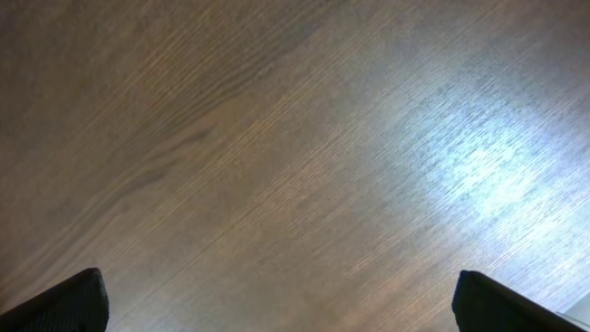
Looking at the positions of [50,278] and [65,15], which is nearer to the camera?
[65,15]

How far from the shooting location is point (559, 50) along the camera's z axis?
11.57 inches

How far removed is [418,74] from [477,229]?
15.9 centimetres

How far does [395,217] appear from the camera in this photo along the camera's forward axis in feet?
1.081

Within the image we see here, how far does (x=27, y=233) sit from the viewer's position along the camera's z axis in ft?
0.989

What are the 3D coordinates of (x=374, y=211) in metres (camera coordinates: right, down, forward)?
(0.070, 0.041, 0.326)

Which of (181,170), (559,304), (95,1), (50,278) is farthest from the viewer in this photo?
(559,304)

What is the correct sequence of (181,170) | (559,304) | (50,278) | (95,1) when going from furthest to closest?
(559,304) → (50,278) → (181,170) → (95,1)

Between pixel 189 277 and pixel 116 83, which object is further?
pixel 189 277

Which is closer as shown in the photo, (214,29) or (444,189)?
(214,29)

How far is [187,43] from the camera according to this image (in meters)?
0.265

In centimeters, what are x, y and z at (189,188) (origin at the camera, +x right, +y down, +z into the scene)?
(-8.9, 1.9, 30.2)

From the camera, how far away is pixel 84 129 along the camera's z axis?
0.278 meters

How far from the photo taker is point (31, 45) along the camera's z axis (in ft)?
0.834

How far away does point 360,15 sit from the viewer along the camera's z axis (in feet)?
0.886

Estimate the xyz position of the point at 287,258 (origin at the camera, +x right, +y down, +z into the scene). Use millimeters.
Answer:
(-7, 84, 333)

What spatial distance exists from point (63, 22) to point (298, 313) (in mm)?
317

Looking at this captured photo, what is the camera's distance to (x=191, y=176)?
0.299 m

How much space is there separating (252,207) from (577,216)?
305 mm

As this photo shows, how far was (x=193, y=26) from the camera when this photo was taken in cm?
26.1

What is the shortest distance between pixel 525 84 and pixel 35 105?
0.392 m

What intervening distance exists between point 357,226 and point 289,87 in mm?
138

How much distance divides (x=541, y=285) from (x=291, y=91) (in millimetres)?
319
